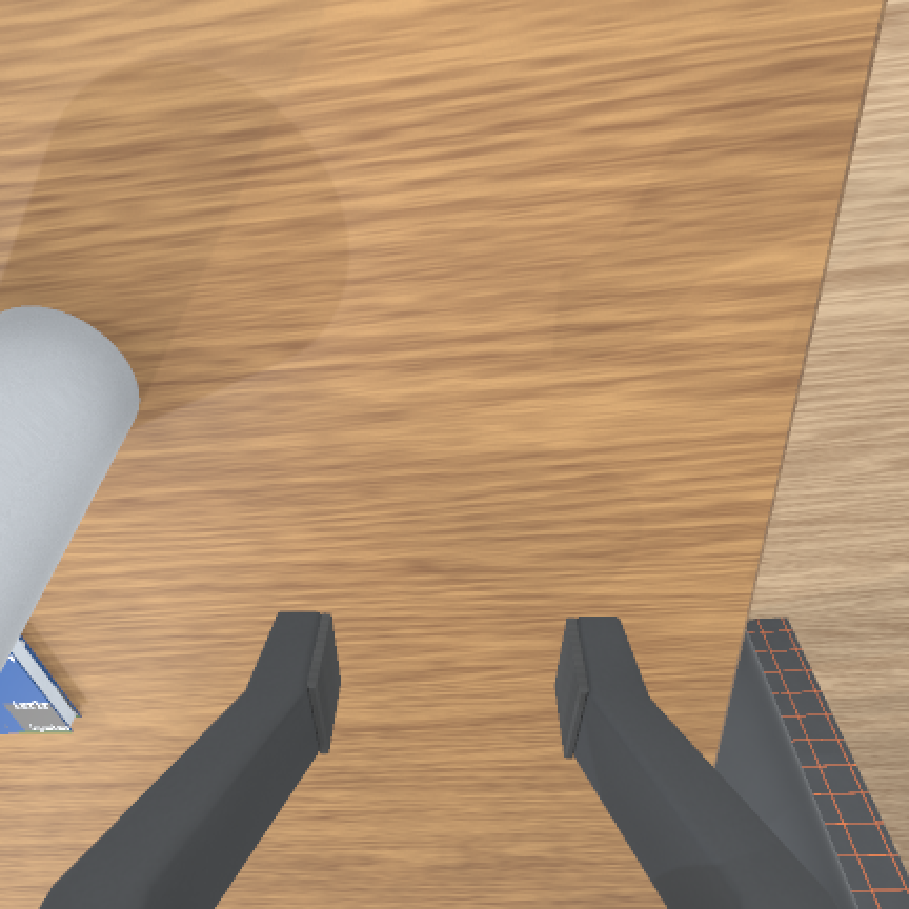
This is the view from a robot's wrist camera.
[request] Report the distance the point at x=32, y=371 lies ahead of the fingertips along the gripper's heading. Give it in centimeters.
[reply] 6.0 cm.
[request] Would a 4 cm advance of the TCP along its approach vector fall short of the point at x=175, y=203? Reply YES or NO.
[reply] YES.
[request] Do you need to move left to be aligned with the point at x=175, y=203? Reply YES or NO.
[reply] YES.
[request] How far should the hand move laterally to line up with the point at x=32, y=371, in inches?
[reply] Left: 4.2 in.
